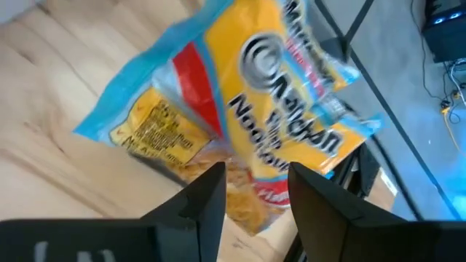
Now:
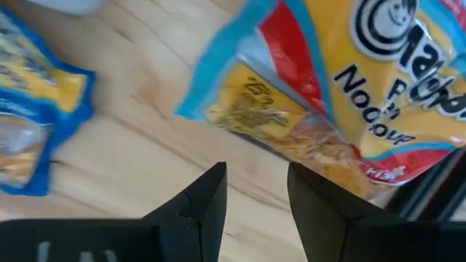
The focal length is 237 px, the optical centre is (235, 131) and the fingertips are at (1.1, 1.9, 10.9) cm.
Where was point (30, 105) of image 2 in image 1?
out of view
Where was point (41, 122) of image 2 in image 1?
out of view
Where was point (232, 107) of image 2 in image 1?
[139, 128]
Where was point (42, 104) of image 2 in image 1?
out of view
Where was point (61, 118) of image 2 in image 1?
out of view
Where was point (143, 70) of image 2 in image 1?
[44, 97]
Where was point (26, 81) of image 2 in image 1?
out of view
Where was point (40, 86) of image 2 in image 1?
out of view
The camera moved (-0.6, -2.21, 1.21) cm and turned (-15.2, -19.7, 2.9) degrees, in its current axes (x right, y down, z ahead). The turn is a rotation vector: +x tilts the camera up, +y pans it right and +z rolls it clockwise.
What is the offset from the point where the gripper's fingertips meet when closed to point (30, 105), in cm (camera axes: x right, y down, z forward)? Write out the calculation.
Match in image 1: out of view, so can't triangulate
Depth by eye ~ 15.8 cm
Right of the camera ~ -13.9 cm
Down from the camera ~ -1.8 cm
From the fingertips = (right, down, depth) - fingertips = (-13.9, -1.8, 15.8) - (1.1, 1.9, 10.9) = (-15.0, -3.7, 4.9) cm
If I closed now, would that point be between the fingertips? no
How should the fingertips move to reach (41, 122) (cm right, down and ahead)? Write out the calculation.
Match in image 1: out of view, so can't triangulate
Depth by eye ~ 16.4 cm
Right of the camera ~ -13.7 cm
Down from the camera ~ -0.7 cm
From the fingertips = (right, down, depth) - fingertips = (-13.7, -0.7, 16.4) - (1.1, 1.9, 10.9) = (-14.8, -2.6, 5.5) cm
If I closed now, would that point be between the fingertips? no
